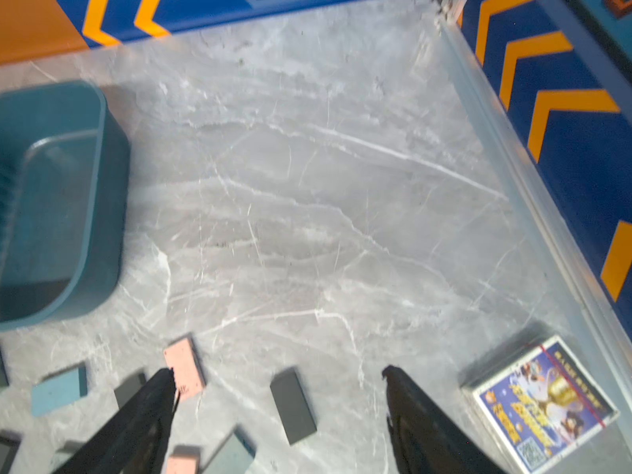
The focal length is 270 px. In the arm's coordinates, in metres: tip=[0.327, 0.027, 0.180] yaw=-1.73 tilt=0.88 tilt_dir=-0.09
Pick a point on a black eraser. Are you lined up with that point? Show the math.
Black eraser: at (292, 405)
Going straight down, the gripper lands at: (294, 368)
Offset right in the picture ≈ -0.002 m
Offset up in the picture ≈ -0.027 m
Picture right, in the arm's axes = (cos(yaw), sin(yaw)) = (cos(-1.73), sin(-1.73)) = (-0.159, -0.987)
Picture up, in the arm's axes = (-sin(yaw), cos(yaw)) = (0.987, -0.159)
Move = offset right * picture right + offset up * picture up = -0.002 * (-0.159, -0.987) + (-0.027) * (0.987, -0.159) = (-0.026, 0.006) m
Target = tip + move = (0.327, 0.027) + (-0.026, 0.006) = (0.301, 0.033) m
Length of the move = sqrt((-0.026)^2 + 0.006^2) = 0.027 m
Lined up (within 0.02 m)? 0.027 >= 0.02, so no
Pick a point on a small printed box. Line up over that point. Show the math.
Small printed box: at (541, 404)
Going straight down, the gripper lands at: (294, 368)
Offset right in the picture ≈ 0.192 m
Offset up in the picture ≈ -0.020 m
Picture right, in the arm's axes = (cos(yaw), sin(yaw)) = (cos(-1.73), sin(-1.73)) = (-0.159, -0.987)
Picture up, in the arm's axes = (-sin(yaw), cos(yaw)) = (0.987, -0.159)
Move = offset right * picture right + offset up * picture up = 0.192 * (-0.159, -0.987) + (-0.020) * (0.987, -0.159) = (-0.050, -0.186) m
Target = tip + move = (0.327, 0.027) + (-0.050, -0.186) = (0.277, -0.159) m
Length of the move = sqrt((-0.050)^2 + (-0.186)^2) = 0.193 m
Lined up already (within 0.02 m)? 0.193 >= 0.02, so no
